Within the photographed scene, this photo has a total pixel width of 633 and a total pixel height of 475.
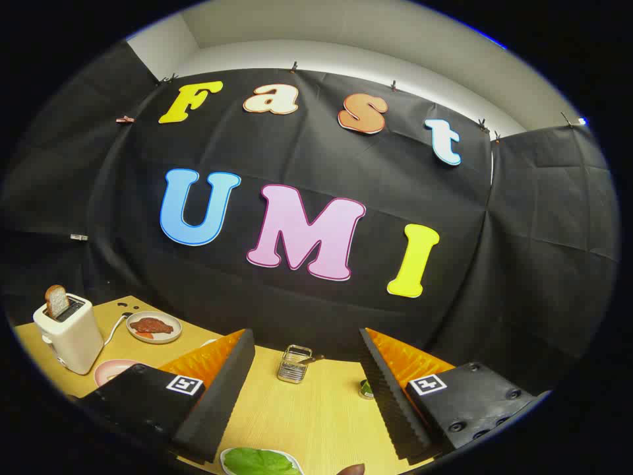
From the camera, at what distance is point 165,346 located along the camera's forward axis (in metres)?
0.458

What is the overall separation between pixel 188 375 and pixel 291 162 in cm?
75.1

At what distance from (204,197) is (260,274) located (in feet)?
1.246

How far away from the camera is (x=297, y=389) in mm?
434

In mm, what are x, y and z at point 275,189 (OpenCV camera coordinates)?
(-136, -187, 708)

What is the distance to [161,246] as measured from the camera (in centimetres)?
69.7

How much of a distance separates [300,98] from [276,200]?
538mm

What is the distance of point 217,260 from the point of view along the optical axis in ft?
2.289

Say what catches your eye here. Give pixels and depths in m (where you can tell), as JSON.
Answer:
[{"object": "pink plate", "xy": [111, 371]}, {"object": "white tray", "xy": [226, 456]}, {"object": "white toaster", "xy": [69, 333]}, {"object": "small metal rack", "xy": [294, 363], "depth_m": 0.500}, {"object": "wooden table", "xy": [305, 409]}]

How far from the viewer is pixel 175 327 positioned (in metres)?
0.570

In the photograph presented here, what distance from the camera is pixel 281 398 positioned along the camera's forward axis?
0.385m

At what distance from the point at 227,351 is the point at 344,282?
63.7 centimetres

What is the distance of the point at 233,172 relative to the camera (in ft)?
2.326

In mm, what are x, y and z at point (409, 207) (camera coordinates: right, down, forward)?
(338, -128, 733)

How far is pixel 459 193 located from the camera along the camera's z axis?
2.410 feet
